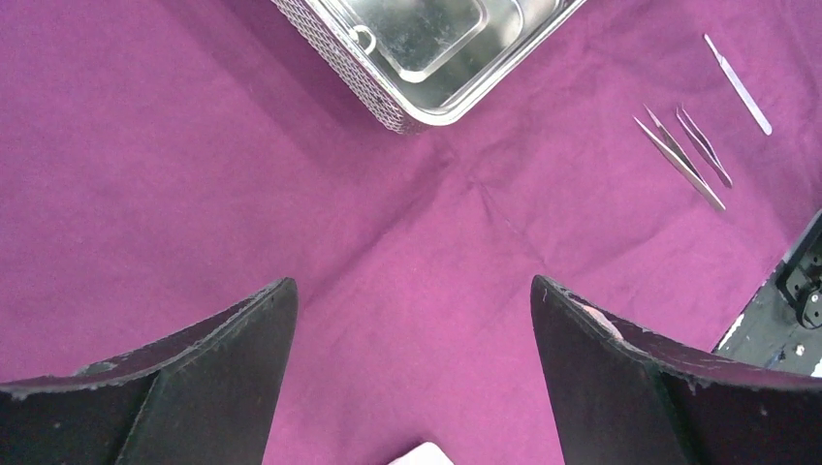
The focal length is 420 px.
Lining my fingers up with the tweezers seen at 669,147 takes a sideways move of 0.238 meters to the right.
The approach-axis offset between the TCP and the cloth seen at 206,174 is 0.127 meters.
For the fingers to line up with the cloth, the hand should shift 0.138 meters to the left.
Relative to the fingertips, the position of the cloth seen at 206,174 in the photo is higher.
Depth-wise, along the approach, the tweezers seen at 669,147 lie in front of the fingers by 0.226 meters.
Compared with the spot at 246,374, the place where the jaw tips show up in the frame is higher.
